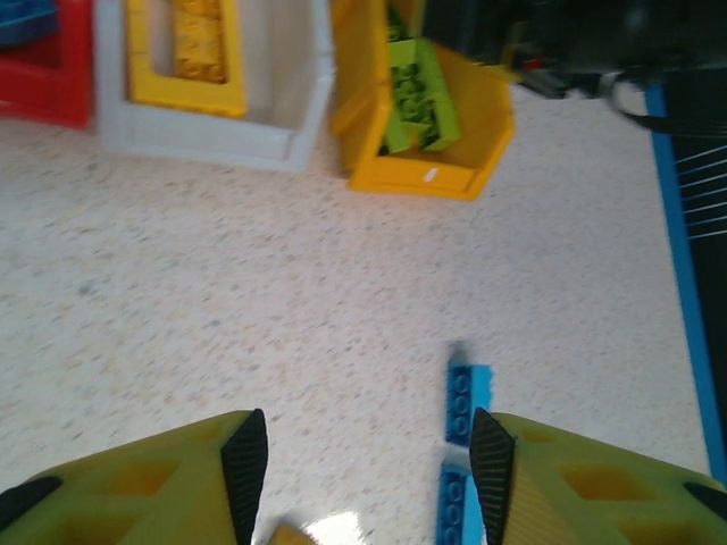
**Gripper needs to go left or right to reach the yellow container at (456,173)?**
Going by the photo, right.

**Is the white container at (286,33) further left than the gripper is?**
yes

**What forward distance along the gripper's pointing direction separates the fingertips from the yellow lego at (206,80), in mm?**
Roughly 234 mm.

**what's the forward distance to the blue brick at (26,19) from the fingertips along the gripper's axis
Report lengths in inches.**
Still 7.8 in.

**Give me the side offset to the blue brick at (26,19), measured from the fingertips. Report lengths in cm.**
Approximately 18.4 cm left.

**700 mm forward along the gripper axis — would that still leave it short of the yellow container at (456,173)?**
no

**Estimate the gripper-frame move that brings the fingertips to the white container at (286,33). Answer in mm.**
The gripper should go 59 mm left, 82 mm up and 274 mm forward.

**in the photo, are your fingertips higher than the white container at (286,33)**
No.

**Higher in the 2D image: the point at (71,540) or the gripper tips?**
The gripper tips are higher in the 2D image.

